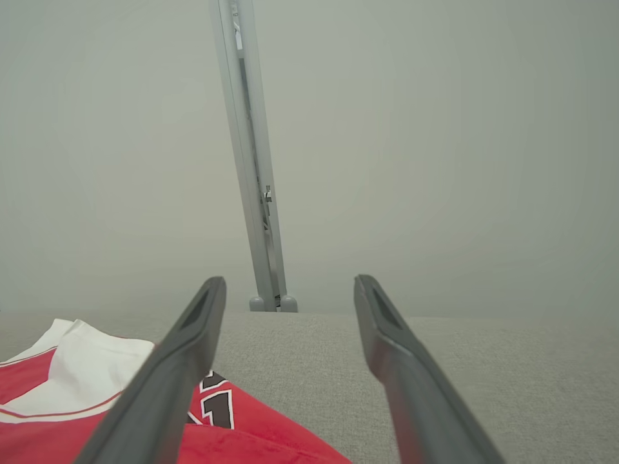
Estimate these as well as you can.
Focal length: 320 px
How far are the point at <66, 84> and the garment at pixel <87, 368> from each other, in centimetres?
Around 64.3 centimeters.
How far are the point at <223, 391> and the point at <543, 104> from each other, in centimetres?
Around 61.0 centimeters.
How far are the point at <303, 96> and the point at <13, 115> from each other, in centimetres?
Around 67.6 centimeters.
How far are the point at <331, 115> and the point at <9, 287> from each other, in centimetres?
Around 105.0 centimeters.
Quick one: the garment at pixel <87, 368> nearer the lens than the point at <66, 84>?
Yep.
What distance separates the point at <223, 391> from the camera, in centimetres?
Looks like 23.9 centimeters.
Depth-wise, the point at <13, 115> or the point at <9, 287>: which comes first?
The point at <13, 115>, it seems.
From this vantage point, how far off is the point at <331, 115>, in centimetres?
The point at <331, 115> sits about 58.7 centimeters away.
